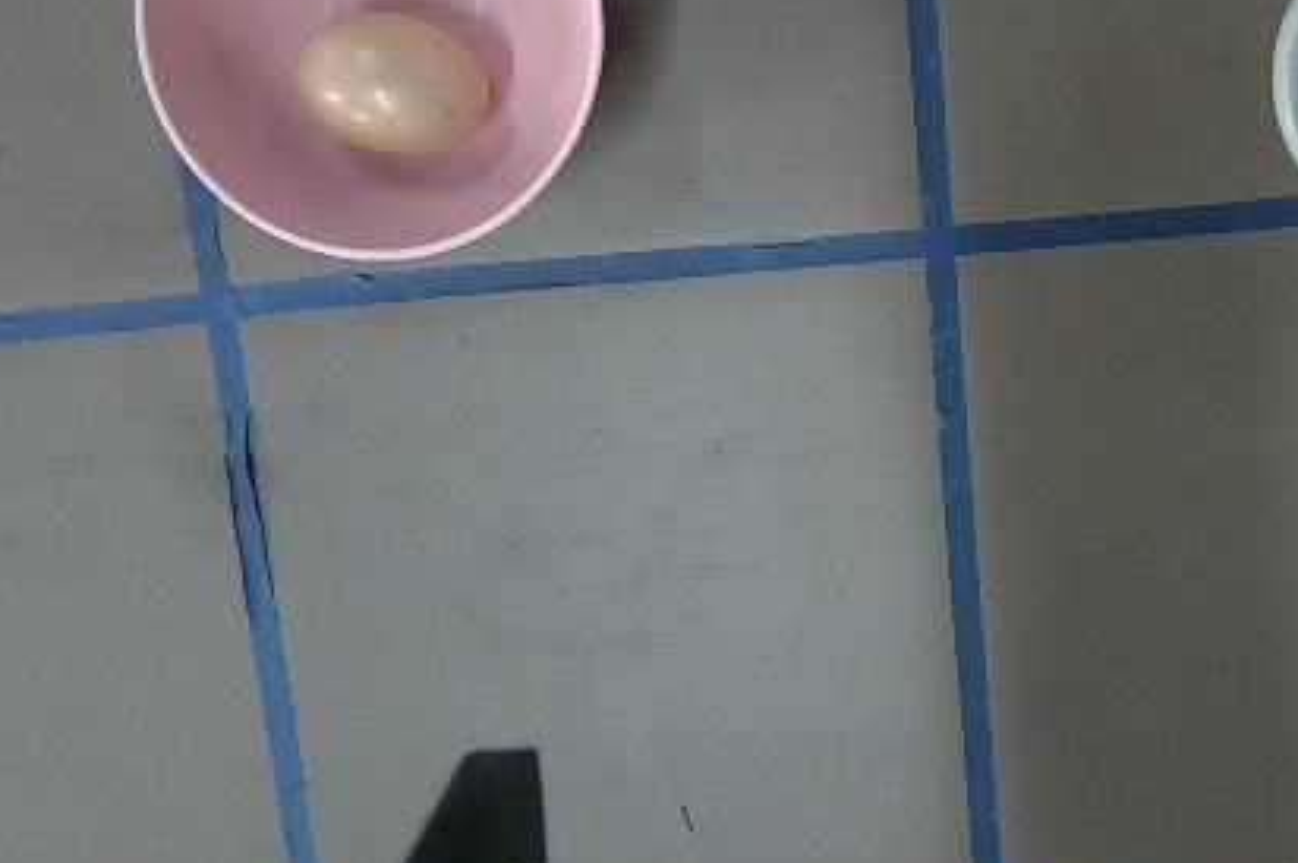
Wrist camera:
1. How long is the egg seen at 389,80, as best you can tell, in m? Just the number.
0.058
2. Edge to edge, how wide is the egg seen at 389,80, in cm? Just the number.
4.1
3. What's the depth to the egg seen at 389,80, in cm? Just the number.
43.5
